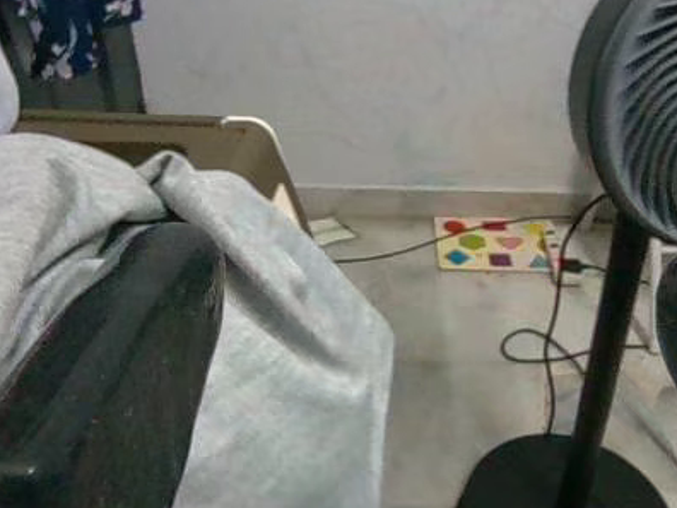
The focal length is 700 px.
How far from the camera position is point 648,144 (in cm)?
50.7

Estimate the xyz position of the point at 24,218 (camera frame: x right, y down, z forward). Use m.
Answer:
(-0.090, -0.011, 0.210)

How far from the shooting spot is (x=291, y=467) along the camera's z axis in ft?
0.73

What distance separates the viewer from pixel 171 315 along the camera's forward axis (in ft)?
0.27

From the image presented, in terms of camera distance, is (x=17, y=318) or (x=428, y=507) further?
(x=428, y=507)

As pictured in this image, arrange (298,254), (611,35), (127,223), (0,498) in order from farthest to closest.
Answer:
(611,35) → (298,254) → (127,223) → (0,498)

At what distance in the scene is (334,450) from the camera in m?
0.24

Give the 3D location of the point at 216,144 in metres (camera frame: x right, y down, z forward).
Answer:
(-0.064, -0.058, 0.370)

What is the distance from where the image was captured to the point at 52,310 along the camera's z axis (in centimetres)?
20.8

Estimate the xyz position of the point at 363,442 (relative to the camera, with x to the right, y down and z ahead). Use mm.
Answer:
(9, 68, 255)

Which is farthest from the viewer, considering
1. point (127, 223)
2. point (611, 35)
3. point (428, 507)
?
point (428, 507)

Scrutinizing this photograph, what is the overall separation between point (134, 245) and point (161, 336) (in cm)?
1.7

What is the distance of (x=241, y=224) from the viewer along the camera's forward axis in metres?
0.27

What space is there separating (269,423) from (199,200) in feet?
0.28

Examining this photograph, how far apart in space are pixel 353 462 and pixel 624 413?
0.98 metres

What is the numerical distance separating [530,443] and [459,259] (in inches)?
19.05

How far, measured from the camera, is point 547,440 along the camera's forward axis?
1.03 m

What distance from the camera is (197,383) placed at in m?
0.10

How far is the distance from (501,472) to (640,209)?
578 millimetres

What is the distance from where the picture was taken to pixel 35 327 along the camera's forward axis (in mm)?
201

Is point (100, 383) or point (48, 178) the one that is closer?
point (100, 383)

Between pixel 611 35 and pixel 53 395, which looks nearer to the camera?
pixel 53 395

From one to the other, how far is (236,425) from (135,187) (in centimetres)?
9.2
